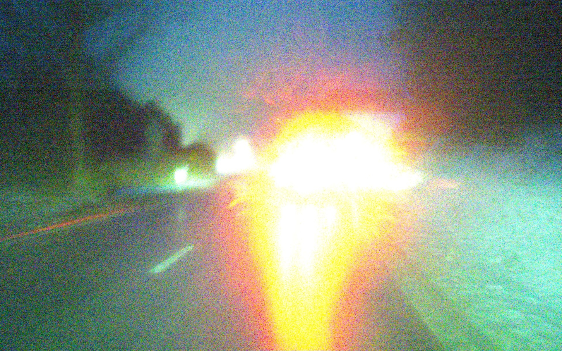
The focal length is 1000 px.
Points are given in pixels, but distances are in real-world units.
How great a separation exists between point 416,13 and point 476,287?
3274 cm

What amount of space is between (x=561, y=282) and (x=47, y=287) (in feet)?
20.2

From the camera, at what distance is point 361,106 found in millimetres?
73804

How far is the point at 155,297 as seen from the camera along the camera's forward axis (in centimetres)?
1065

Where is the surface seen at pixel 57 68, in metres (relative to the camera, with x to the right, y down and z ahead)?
(-7.20, -3.36, 32.62)

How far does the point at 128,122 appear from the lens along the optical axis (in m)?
75.8

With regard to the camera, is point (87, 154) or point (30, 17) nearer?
point (30, 17)

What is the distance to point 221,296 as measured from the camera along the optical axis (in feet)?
35.3

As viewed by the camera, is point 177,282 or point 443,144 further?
point 443,144

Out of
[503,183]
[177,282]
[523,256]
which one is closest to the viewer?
[177,282]

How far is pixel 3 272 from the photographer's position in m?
12.7

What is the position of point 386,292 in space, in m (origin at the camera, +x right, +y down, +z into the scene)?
(1.22, 1.36, 11.39)

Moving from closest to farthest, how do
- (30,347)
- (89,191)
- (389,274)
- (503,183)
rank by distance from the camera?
(30,347)
(389,274)
(503,183)
(89,191)

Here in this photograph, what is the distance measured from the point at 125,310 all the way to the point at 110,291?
1.56 m

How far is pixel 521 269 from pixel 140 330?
720cm

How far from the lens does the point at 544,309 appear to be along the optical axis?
10.6 m

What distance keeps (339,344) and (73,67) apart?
23226 millimetres

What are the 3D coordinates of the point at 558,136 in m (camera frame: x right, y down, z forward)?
(6.92, -0.87, 24.80)

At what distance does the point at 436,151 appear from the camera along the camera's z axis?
6545 centimetres

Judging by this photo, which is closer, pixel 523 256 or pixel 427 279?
pixel 427 279

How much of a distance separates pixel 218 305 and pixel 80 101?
22.2m

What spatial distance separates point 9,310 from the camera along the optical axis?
31.9 feet

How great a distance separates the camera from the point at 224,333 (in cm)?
861
